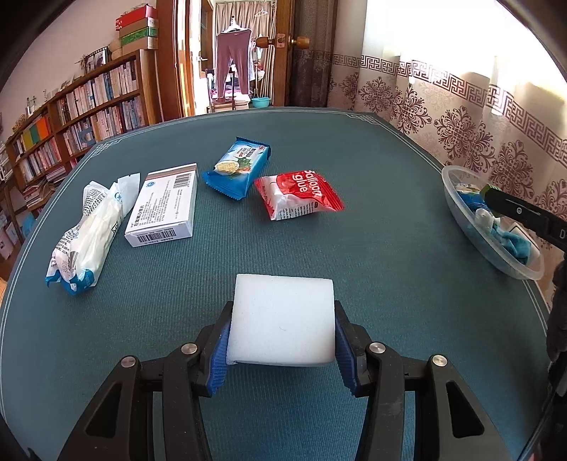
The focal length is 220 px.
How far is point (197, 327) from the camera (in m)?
0.131
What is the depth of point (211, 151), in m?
0.285
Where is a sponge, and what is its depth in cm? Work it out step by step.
Location: (282, 319)
Edges: (231, 318), (335, 322)
Apparent size = √((335 − 231)² + (322 − 318)²) = 104 px
Actual size ≈ 4.9 cm
Distance = focal length × actual size / apparent size = 220 × 4.9 / 104 = 10.4 cm
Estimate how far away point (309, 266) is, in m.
0.167
